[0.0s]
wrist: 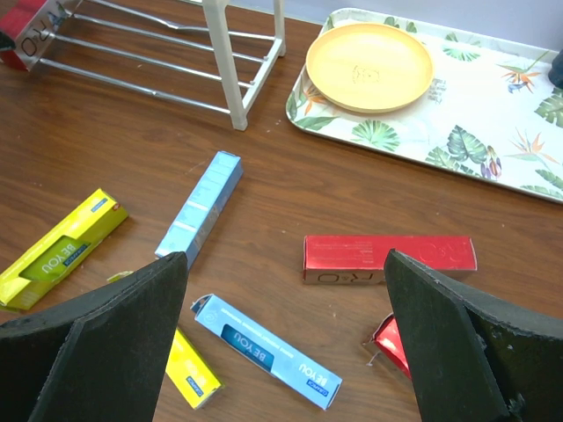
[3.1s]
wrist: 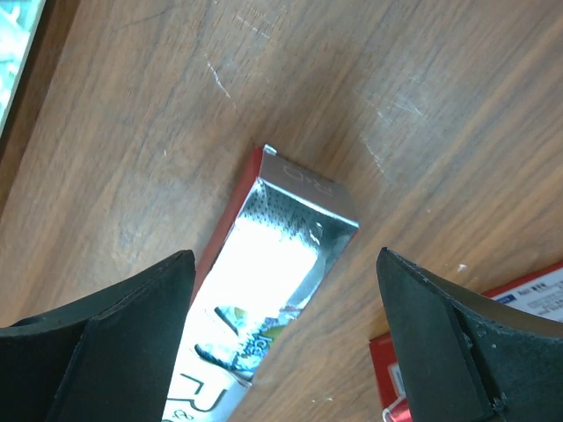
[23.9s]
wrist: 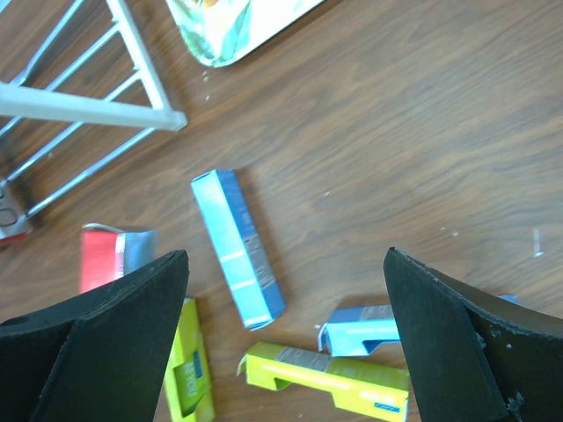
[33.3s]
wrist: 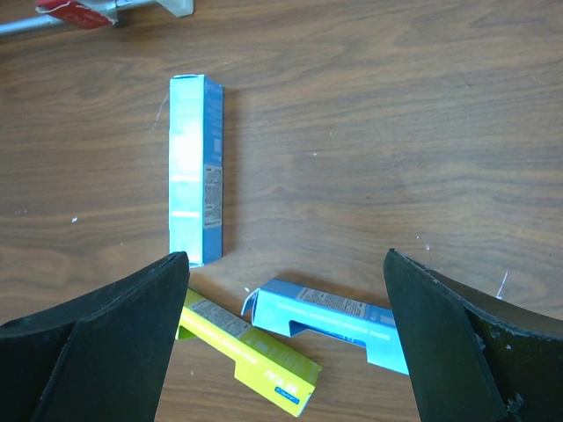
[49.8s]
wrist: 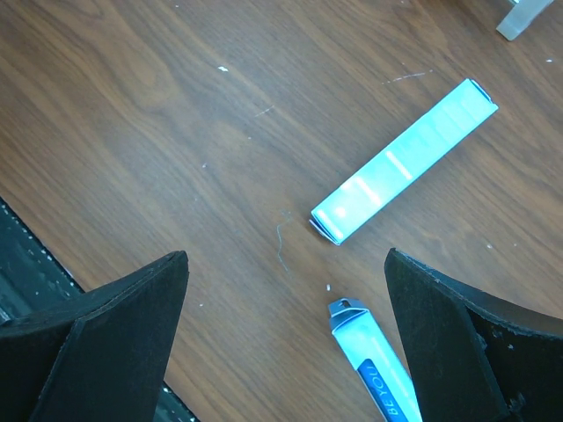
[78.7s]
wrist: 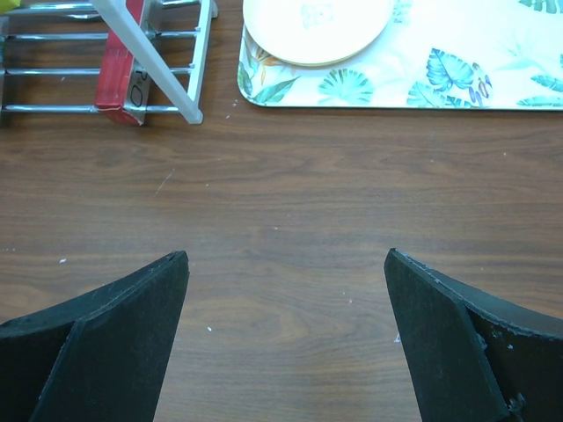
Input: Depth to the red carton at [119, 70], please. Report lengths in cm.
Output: 40.5
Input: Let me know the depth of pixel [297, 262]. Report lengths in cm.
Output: 40.5
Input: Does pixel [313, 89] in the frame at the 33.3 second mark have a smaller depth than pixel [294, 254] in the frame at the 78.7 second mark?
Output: Yes
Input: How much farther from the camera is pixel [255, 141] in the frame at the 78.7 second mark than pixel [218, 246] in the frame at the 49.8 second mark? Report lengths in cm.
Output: 14.7
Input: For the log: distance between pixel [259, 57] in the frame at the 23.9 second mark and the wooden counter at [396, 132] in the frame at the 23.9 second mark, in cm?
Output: 15.4
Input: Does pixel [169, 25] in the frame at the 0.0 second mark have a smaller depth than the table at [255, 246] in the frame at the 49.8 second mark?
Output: No
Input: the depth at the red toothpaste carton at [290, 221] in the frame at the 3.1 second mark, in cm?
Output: 13.3
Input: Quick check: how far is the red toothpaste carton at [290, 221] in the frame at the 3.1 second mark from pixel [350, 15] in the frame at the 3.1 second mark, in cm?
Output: 9.0
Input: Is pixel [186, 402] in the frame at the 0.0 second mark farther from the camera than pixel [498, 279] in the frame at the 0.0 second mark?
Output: No
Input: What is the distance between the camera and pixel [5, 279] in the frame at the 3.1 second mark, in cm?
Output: 20.2
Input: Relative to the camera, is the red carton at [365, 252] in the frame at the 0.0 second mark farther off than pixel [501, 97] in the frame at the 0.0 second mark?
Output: No
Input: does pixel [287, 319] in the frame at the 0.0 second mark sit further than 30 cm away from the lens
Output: Yes
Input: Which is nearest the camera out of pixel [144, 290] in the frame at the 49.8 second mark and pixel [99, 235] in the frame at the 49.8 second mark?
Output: pixel [144, 290] in the frame at the 49.8 second mark
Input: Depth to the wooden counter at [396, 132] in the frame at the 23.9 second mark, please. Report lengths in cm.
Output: 30.7
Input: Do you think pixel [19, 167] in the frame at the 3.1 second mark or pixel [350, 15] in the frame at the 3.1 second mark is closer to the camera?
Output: pixel [350, 15] in the frame at the 3.1 second mark
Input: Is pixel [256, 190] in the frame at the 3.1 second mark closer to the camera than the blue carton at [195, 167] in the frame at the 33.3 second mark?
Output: Yes
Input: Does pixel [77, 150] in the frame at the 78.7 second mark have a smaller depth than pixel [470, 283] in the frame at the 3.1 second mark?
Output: No
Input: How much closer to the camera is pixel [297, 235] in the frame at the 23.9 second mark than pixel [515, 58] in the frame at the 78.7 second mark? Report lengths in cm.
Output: 7.9
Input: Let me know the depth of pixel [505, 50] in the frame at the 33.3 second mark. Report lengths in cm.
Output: 25.0
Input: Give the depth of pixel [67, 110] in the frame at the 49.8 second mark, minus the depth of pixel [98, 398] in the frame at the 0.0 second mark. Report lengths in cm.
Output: 23.2
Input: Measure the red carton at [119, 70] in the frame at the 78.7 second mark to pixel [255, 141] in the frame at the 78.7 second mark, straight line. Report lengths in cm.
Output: 18.0
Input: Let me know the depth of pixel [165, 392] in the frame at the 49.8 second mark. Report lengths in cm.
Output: 29.8
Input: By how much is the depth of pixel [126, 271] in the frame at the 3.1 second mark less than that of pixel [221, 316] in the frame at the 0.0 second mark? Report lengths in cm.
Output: 16.3
